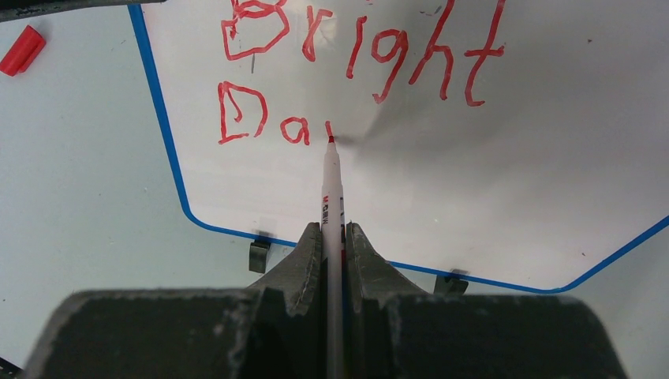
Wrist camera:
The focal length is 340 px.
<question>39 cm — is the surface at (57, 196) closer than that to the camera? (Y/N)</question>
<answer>Y</answer>
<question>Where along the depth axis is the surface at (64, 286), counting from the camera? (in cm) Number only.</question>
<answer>27</answer>
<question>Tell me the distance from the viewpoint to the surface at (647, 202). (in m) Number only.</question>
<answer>0.18</answer>
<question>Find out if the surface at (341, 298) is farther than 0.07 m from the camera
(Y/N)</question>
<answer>Y</answer>
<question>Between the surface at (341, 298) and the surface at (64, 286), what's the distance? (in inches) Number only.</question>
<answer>11</answer>
